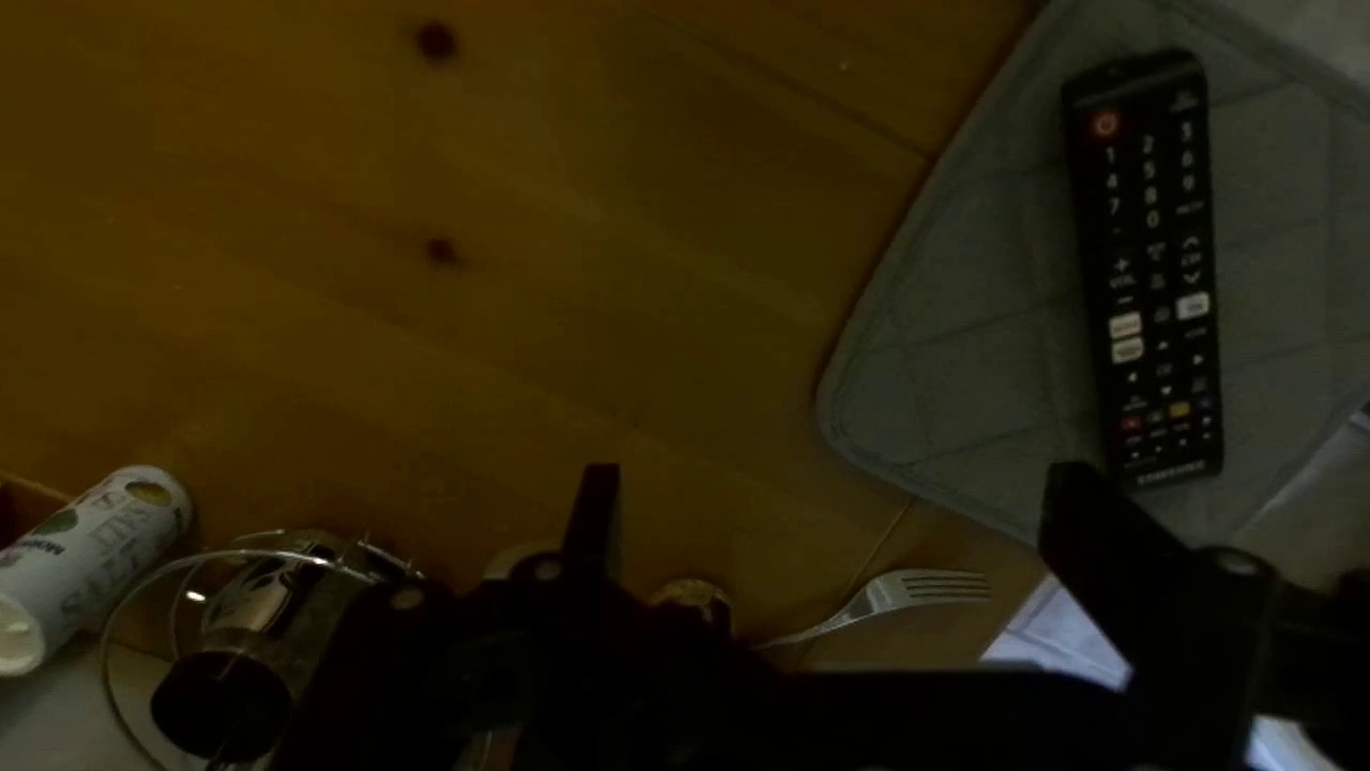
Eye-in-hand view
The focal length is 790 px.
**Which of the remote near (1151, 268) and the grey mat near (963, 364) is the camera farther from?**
the grey mat

